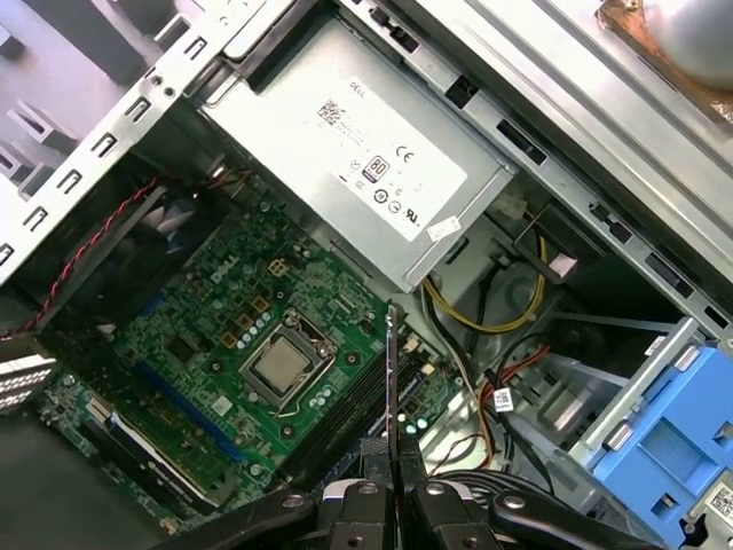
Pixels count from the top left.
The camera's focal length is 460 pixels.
Prompt: Where along the depth axis is the spot at pixel <645, 261>, counting from the camera? Tell me briefly.
Response: 20.8 centimeters.

Prompt: What's the distance from my viewpoint to the spot at pixel <451, 97>? Answer in a sentence.
Response: That's 20.9 centimeters.

Prompt: What distance separates the spot at pixel <710, 449> from the camera? Tell me briefly.
Response: Looks like 20.2 centimeters.

